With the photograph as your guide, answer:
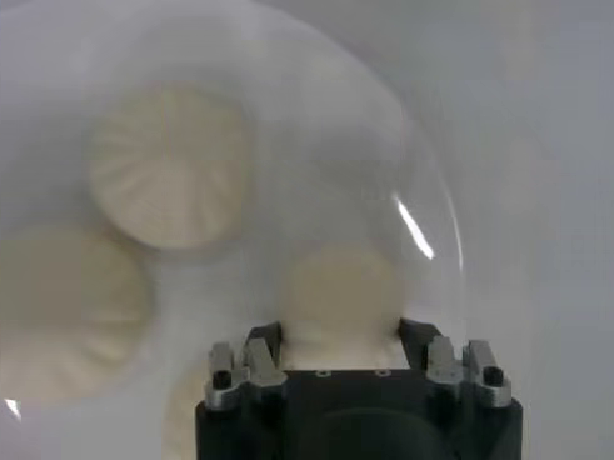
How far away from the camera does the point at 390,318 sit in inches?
9.03

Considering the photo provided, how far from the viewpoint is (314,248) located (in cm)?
24.5

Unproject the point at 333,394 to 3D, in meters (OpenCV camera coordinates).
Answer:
(0.010, 0.061, 0.151)

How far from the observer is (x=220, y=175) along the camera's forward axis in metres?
0.19

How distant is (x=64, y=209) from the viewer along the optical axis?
20.5 cm

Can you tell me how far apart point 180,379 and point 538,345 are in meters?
0.26

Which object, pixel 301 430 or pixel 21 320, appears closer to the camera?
pixel 301 430

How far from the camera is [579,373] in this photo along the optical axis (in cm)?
31.7

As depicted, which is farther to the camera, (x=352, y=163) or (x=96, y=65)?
(x=352, y=163)

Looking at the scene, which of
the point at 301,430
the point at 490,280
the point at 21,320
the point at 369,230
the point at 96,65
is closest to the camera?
the point at 301,430

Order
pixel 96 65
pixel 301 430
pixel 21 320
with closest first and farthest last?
pixel 301 430, pixel 21 320, pixel 96 65

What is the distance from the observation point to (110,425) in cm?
21.5

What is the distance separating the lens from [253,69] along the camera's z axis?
220mm

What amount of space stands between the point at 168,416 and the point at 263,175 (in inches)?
5.57

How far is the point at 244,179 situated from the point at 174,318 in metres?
0.09

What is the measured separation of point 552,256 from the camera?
304mm

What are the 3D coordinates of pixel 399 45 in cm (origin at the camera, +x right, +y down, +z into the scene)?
(5.9, -11.7, 26.1)

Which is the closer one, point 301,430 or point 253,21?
point 301,430

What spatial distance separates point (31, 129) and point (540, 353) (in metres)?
0.35

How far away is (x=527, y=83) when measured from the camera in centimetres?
29.2

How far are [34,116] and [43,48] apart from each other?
31 millimetres

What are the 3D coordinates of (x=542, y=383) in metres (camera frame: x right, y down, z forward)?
(0.181, 0.118, 0.305)

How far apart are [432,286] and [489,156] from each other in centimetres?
10.4
